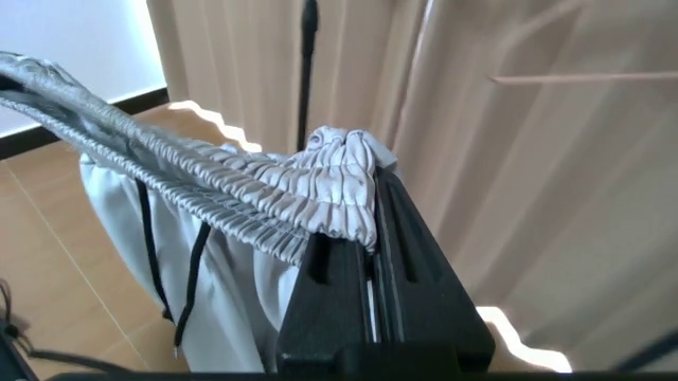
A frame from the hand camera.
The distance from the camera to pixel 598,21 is 57 centimeters.
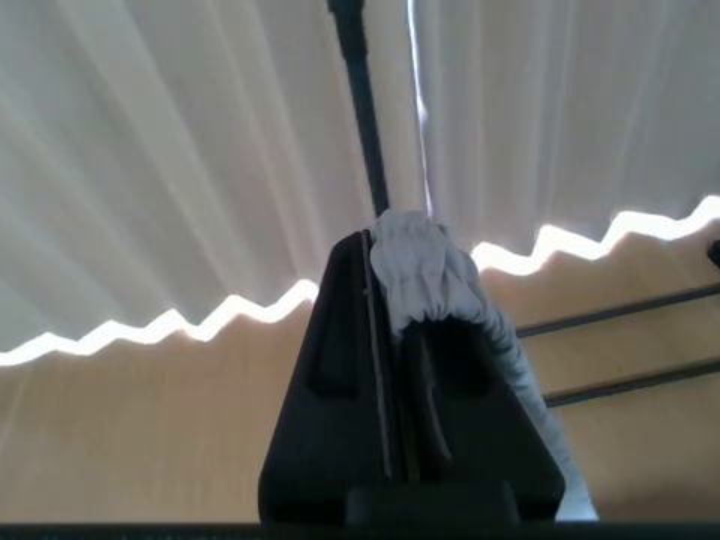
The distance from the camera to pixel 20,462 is 112 centimeters.
